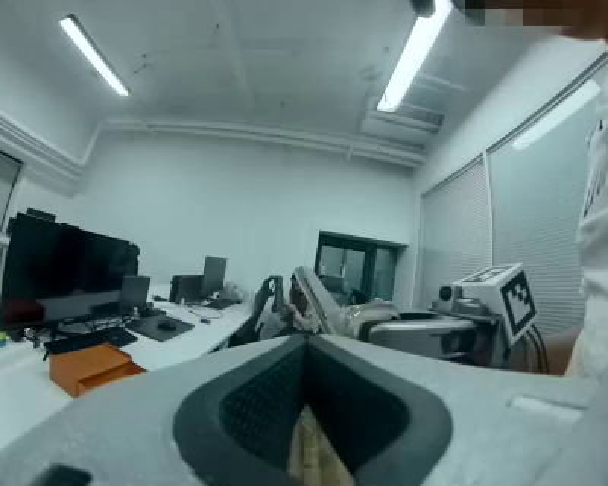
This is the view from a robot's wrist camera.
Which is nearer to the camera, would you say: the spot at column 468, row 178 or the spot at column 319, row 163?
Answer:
the spot at column 468, row 178
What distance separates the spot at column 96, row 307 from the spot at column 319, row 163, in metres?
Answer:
2.90 m
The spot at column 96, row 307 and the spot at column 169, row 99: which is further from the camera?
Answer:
the spot at column 169, row 99
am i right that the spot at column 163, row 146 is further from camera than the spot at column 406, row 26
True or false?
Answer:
true
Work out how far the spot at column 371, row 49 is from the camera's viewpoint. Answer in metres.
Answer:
1.94 m
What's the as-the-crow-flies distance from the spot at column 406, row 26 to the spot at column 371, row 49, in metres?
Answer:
0.45 m
